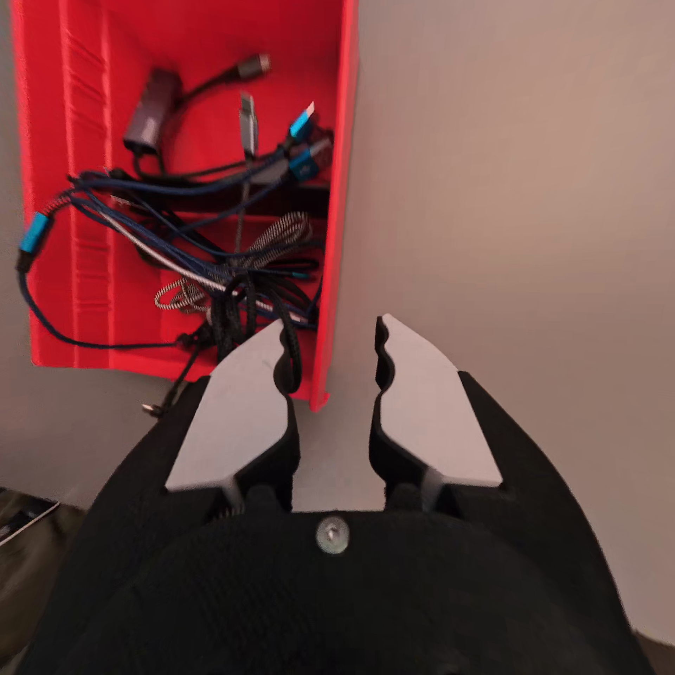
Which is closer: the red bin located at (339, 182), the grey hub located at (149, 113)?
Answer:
The red bin.
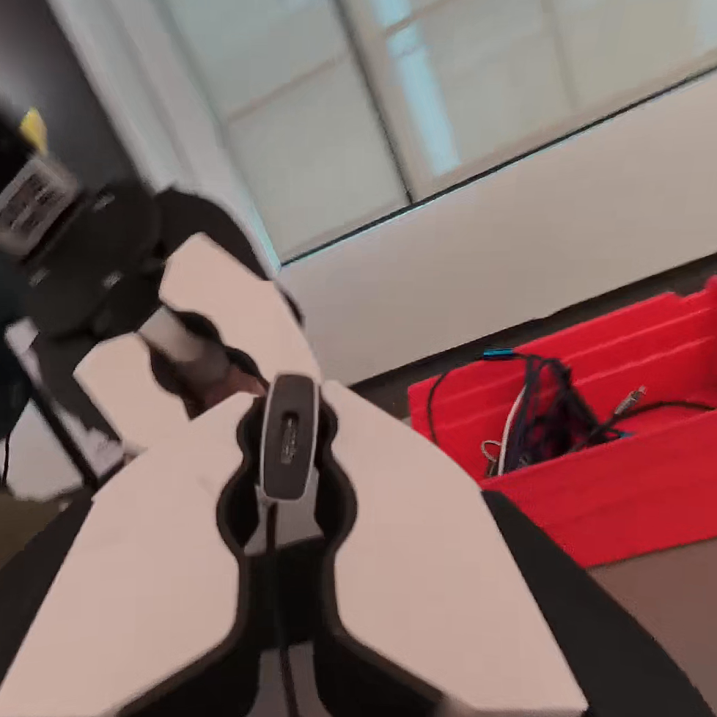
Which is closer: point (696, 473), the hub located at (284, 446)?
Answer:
The hub located at (284, 446).
